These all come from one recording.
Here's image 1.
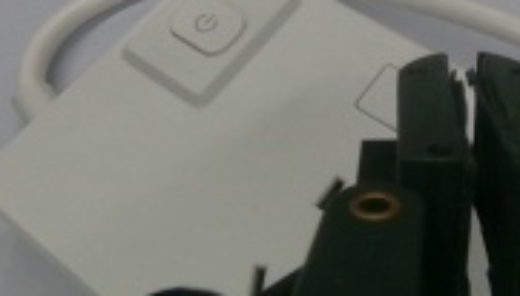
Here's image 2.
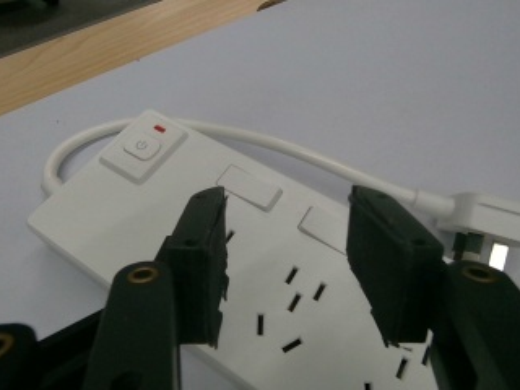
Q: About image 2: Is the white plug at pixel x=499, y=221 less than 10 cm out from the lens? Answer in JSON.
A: {"answer": false}
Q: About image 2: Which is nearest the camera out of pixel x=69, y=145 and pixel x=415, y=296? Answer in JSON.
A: {"answer": "pixel x=415, y=296"}
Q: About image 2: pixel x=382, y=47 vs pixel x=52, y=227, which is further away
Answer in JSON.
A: {"answer": "pixel x=382, y=47"}
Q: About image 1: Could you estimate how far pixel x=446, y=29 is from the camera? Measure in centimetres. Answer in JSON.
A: {"answer_cm": 17.5}
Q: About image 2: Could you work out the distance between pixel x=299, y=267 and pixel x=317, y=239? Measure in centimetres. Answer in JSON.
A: {"answer_cm": 1.5}
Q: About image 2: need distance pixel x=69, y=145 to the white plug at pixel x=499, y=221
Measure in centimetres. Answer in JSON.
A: {"answer_cm": 22.1}
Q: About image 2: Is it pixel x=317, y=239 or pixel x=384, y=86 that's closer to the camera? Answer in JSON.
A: {"answer": "pixel x=317, y=239"}
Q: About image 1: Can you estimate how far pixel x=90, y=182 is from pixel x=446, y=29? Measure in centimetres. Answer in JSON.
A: {"answer_cm": 10.3}
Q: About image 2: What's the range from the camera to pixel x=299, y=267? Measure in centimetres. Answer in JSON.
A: {"answer_cm": 14.6}
